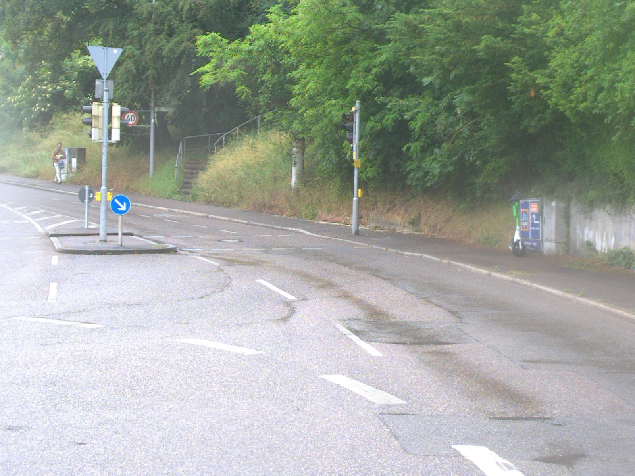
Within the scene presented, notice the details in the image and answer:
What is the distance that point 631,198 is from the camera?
78.3ft

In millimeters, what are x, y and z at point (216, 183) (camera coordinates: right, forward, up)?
(-3406, 45686, 1806)

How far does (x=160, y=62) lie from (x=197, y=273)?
2967cm

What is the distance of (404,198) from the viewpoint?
36.5 m

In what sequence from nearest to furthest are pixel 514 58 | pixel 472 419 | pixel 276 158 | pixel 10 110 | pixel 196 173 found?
1. pixel 472 419
2. pixel 514 58
3. pixel 276 158
4. pixel 196 173
5. pixel 10 110

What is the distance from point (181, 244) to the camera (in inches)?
1139

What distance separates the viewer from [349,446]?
853 centimetres

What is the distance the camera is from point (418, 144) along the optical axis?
3474 centimetres

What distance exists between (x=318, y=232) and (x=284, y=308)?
1716cm

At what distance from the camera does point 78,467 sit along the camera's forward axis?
26.0 feet

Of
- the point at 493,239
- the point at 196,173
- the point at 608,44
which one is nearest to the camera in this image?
the point at 608,44

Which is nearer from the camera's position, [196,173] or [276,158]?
[276,158]

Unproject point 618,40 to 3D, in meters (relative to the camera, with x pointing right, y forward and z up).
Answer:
(4.51, 20.32, 2.94)

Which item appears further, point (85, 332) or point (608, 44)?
point (608, 44)

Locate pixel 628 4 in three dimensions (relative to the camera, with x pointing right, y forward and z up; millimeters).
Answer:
(4567, 19911, 3415)

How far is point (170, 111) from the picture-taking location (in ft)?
179

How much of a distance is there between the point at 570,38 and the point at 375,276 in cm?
504

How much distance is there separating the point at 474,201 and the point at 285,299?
14890 mm

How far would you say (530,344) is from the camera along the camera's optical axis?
1395 cm

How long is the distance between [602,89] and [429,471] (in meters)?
13.9

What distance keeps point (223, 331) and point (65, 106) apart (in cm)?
5499

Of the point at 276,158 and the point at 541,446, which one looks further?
the point at 276,158

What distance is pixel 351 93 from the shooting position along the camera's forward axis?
36.0m
